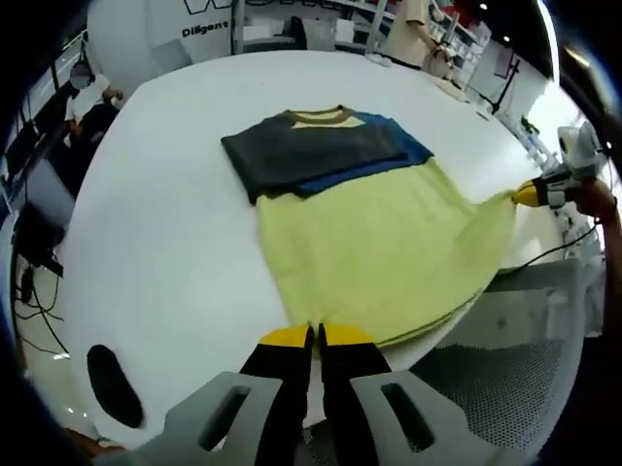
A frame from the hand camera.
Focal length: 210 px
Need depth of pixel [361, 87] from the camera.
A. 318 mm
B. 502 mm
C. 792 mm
B.
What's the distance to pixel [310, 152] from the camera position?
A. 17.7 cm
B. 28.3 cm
B.
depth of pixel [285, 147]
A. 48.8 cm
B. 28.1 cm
B.
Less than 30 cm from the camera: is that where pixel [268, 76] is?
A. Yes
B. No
B.
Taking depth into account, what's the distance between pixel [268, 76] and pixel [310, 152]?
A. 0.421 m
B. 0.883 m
A.
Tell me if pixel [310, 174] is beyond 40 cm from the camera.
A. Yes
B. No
B.
